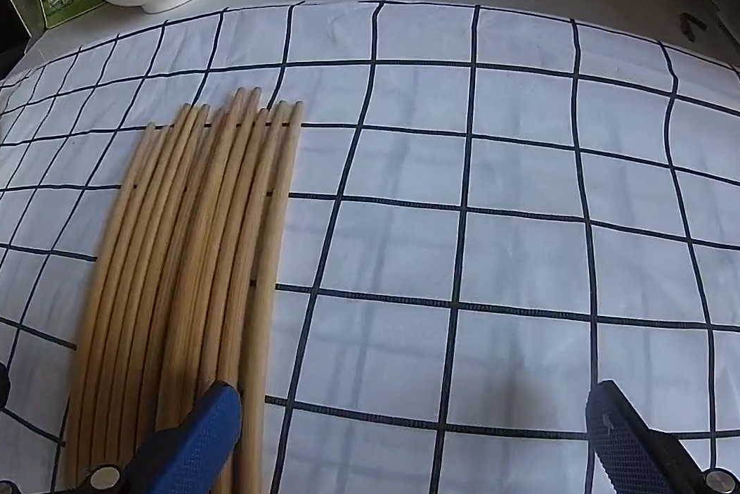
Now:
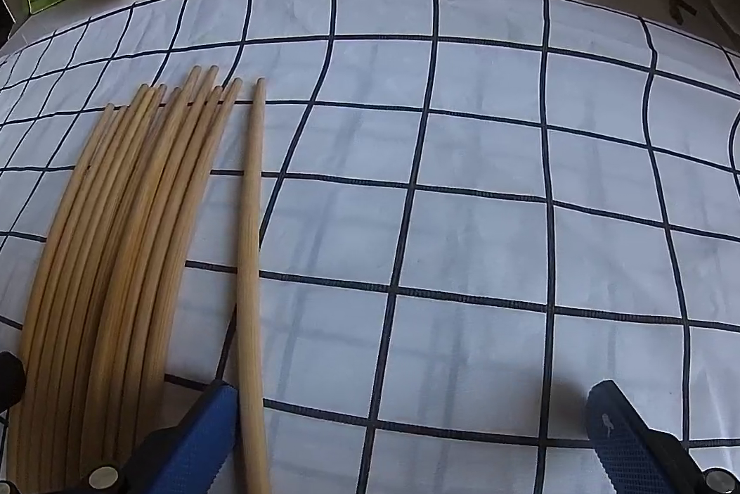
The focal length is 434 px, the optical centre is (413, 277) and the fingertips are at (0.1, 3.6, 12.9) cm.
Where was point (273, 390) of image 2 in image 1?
[347, 401]
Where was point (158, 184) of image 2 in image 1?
[215, 204]
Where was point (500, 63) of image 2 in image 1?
[535, 90]
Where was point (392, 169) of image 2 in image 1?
[442, 192]
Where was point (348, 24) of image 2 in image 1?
[388, 50]
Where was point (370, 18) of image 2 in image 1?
[410, 44]
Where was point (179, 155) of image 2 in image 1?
[233, 176]
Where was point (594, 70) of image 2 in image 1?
[620, 95]
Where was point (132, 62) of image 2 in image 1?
[168, 82]
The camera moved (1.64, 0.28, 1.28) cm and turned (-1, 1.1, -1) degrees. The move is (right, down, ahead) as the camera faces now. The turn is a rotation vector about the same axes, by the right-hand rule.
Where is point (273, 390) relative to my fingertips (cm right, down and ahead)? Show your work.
Same point in image 1: (347, 401)
Lens distortion: too large to triangulate
Depth by eye ≈ 11.6 cm
Right of the camera ≈ -4.0 cm
Down from the camera ≈ 3.2 cm
Offset = (right, down, depth) - fingertips = (-4.0, 3.2, 11.6) - (0.1, 3.6, 12.9) = (-4.1, -0.4, -1.3) cm
Between the fingers? maybe
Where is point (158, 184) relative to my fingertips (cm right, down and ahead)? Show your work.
Same point in image 1: (215, 204)
Lens distortion: too large to triangulate
Depth by eye ≈ 14.2 cm
Right of the camera ≈ -9.7 cm
Down from the camera ≈ -3.6 cm
Offset = (right, down, depth) - fingertips = (-9.7, -3.6, 14.2) - (0.1, 3.6, 12.9) = (-9.8, -7.2, 1.3) cm
Between the fingers? no
